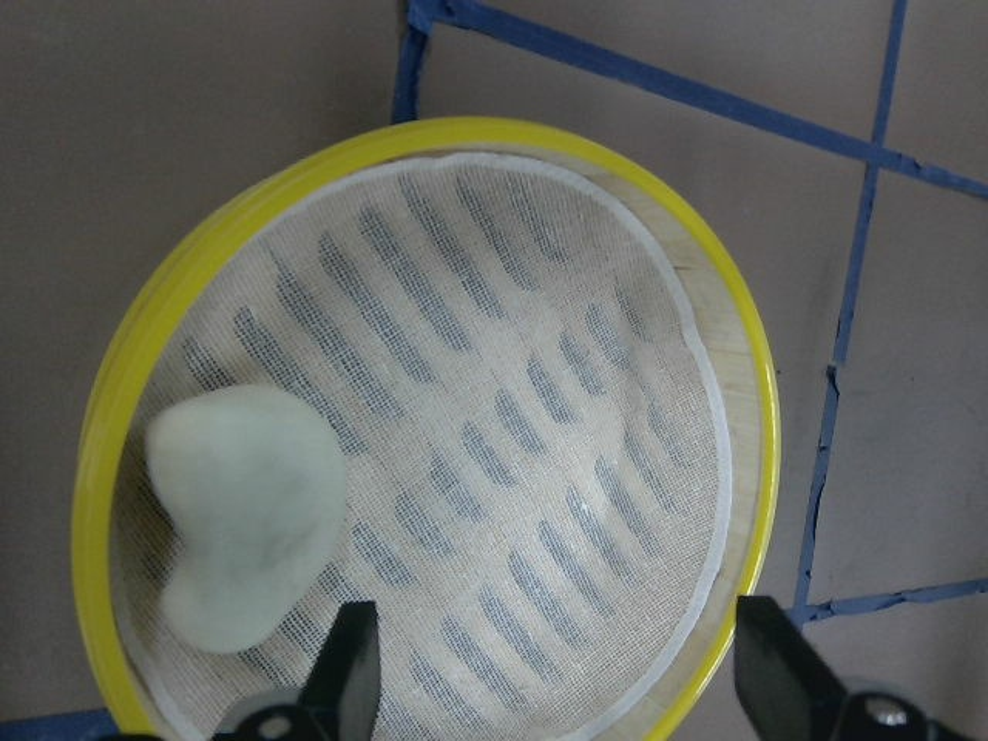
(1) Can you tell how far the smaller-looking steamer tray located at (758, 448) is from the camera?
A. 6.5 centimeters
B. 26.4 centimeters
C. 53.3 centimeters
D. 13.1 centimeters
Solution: B
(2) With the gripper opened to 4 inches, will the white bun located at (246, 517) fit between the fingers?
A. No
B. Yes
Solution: B
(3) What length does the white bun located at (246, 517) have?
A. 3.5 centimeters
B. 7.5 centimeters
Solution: B
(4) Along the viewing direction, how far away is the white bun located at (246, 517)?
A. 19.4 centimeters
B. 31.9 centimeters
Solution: A
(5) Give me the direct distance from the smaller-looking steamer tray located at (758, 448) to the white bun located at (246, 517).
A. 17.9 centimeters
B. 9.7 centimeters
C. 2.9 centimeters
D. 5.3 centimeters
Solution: A
